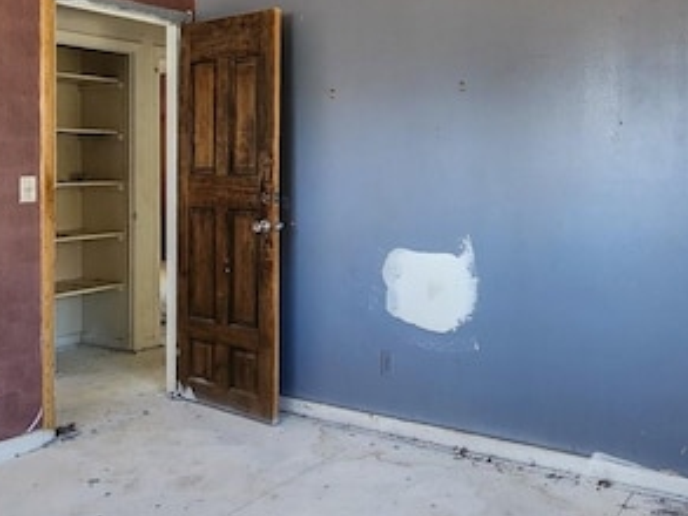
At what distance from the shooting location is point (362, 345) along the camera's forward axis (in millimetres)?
3814

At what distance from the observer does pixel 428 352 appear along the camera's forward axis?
359 centimetres

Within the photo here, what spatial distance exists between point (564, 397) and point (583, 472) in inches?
12.1

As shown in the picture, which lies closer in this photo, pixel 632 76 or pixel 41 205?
pixel 632 76

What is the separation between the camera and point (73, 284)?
5.39 m

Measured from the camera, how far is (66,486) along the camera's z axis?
3.26m

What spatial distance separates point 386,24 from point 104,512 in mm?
2377

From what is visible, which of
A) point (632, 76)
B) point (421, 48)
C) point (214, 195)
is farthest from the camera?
point (214, 195)

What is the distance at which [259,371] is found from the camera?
3.93 m

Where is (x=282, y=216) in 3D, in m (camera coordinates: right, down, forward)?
(-0.31, -0.23, 4.02)

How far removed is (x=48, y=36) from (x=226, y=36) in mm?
842

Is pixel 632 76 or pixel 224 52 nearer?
pixel 632 76

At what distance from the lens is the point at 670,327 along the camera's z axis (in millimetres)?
2884

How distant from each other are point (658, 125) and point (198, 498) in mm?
2302

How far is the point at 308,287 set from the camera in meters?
3.98

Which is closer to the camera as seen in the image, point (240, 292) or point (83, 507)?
point (83, 507)

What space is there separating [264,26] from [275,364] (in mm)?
1682

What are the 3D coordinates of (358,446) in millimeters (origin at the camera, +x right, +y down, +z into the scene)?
(80, 857, 3597)

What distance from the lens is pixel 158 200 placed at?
544 cm

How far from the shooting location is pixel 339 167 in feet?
12.4

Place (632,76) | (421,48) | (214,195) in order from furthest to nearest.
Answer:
1. (214,195)
2. (421,48)
3. (632,76)

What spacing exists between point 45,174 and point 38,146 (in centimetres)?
13

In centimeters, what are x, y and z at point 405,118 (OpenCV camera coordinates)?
(30, -67, 352)
